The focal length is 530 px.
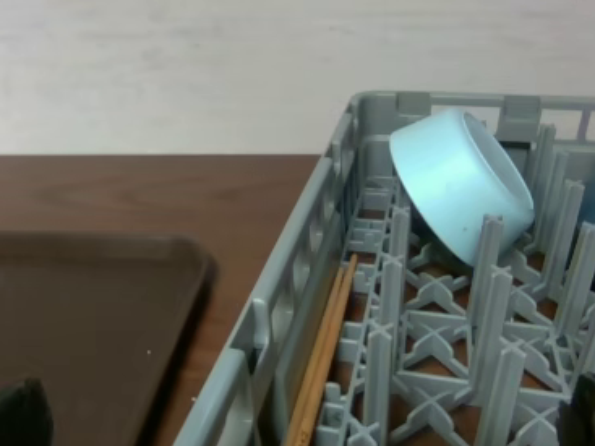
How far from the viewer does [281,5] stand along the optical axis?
0.543 metres

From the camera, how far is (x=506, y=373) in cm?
21.2

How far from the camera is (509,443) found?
260 mm

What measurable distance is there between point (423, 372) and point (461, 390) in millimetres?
25

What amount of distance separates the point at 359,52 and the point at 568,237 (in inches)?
12.02

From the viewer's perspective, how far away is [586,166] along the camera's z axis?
0.472 metres

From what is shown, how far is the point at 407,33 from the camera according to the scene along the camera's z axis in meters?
0.543

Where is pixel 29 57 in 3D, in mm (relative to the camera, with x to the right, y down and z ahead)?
(-304, -188, 597)

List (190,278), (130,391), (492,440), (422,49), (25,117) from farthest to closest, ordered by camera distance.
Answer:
(25,117)
(422,49)
(190,278)
(130,391)
(492,440)

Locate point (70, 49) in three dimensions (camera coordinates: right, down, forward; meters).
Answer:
(-0.253, -0.194, 0.588)

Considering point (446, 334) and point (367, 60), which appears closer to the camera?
point (446, 334)

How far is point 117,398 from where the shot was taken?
1.029 ft

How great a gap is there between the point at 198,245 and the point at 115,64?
0.904ft

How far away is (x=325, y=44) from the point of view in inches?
21.91

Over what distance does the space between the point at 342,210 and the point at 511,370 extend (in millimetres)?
222

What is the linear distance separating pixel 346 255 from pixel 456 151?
0.421 ft

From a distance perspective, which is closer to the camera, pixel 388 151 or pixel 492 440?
pixel 492 440

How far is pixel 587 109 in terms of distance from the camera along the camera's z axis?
18.30 inches

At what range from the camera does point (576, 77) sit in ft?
1.789

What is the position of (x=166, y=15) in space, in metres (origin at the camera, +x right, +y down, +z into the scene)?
(-0.139, -0.220, 0.559)

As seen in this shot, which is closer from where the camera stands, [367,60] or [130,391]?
[130,391]

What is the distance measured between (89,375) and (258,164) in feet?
1.083

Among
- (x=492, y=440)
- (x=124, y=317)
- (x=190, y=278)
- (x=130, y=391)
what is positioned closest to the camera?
(x=492, y=440)
